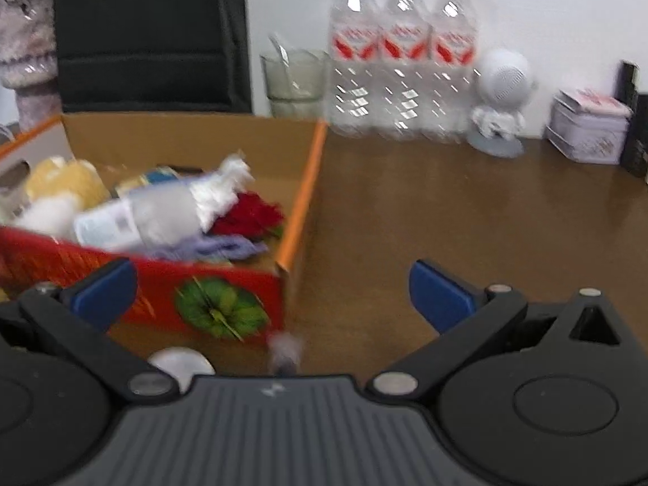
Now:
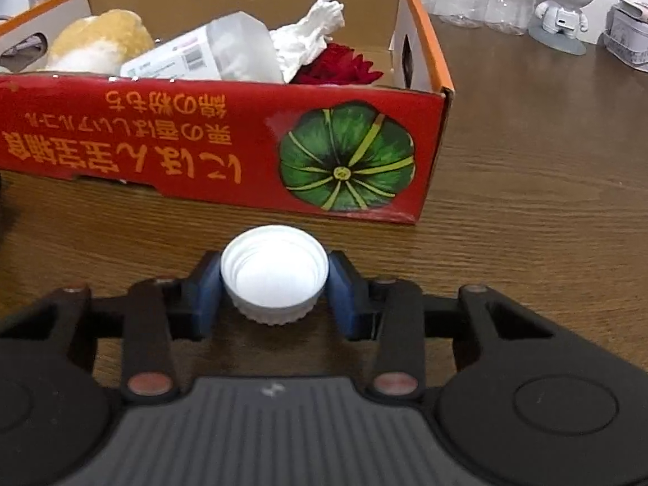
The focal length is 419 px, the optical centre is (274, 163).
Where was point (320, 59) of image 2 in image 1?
[232, 209]
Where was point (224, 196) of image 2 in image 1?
[146, 323]
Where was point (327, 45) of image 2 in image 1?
[238, 196]
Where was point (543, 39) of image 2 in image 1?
[478, 144]
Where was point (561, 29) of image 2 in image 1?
[496, 133]
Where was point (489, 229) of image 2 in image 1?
[346, 355]
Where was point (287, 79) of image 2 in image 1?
[205, 229]
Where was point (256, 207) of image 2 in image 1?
[170, 332]
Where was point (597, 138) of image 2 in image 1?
[495, 256]
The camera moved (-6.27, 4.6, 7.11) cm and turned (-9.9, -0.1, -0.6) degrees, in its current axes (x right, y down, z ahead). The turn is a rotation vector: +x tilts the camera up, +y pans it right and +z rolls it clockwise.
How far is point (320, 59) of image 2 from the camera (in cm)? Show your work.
Same point in image 1: (232, 209)
Lens distortion: small
Corrected for the turn = (232, 209) rotated by (9.9, 0.1, 0.6) degrees = (233, 136)
Shift in x = 233 - 320 = -87 px
Pixels from centre = 233 - 274 = -41 px
Depth = (focal length · move right - pixels from centre · move ahead) / shift = (419 · (-6.27) - (-41) · 7.11) / (-87) = (-2627.13 - (-291.51)) / (-87) = -2335.62 / (-87) = 26.8 cm
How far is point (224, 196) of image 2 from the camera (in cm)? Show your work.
Same point in image 1: (146, 323)
Lens distortion: too large to triangulate
Estimated depth ≈ 20.6 cm
